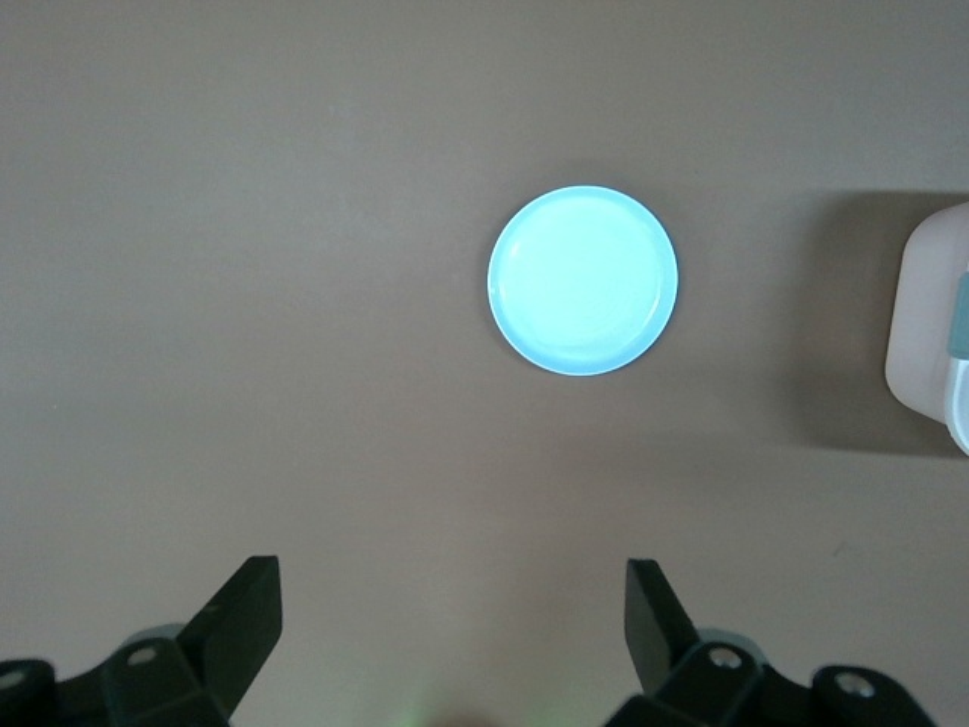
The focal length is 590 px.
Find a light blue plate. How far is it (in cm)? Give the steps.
Pixel: (583, 279)
Edges: (488, 280), (677, 280)
Size in the image = 677 - 488 = 189 px
Real size ≈ 18.7 cm
Depth = focal length × real size / size in the image = 590 × 18.7 / 189 = 58.4 cm
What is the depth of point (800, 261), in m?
0.579
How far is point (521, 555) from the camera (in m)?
0.649
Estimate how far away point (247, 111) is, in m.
0.600
